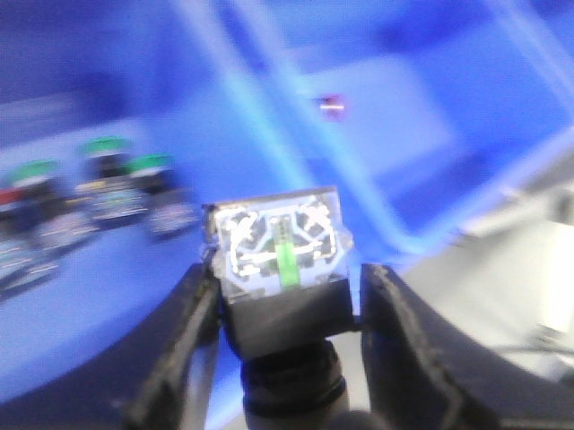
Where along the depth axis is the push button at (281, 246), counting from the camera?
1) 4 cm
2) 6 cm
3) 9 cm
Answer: 3
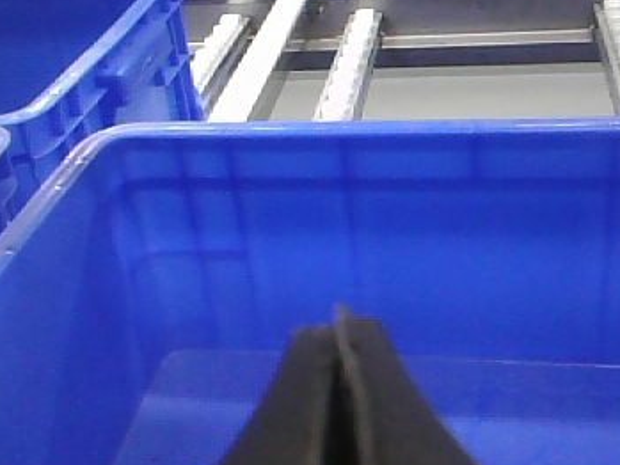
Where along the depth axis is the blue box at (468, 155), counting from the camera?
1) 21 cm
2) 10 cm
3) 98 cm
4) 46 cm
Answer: 4
